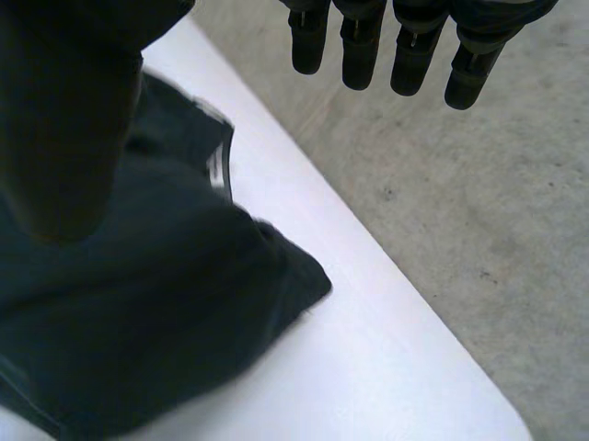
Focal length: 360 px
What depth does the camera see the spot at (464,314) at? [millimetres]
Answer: 611
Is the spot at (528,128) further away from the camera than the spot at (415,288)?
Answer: no
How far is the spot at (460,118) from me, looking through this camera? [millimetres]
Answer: 563
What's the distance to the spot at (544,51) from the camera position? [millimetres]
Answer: 492
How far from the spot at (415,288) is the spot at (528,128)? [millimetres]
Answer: 313
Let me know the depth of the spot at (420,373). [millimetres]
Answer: 540
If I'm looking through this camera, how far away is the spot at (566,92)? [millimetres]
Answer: 485
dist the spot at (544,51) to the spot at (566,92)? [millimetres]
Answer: 64
